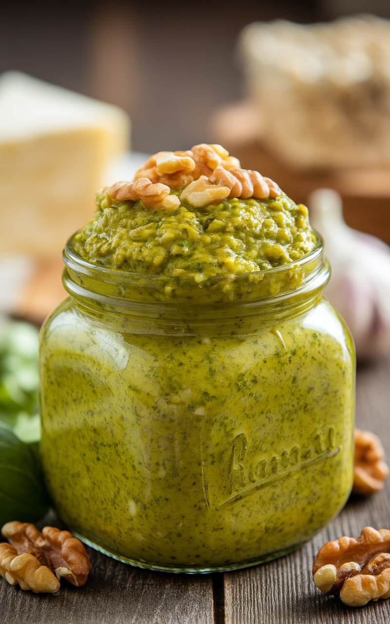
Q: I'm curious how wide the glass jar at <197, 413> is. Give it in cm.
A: Best guess: 8.1 cm.
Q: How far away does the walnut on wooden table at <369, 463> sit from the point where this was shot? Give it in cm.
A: Its depth is about 35.1 cm.
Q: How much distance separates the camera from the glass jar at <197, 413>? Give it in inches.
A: 10.8 in from the camera.
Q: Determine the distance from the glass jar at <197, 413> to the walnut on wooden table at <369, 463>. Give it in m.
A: Best guess: 0.096 m.
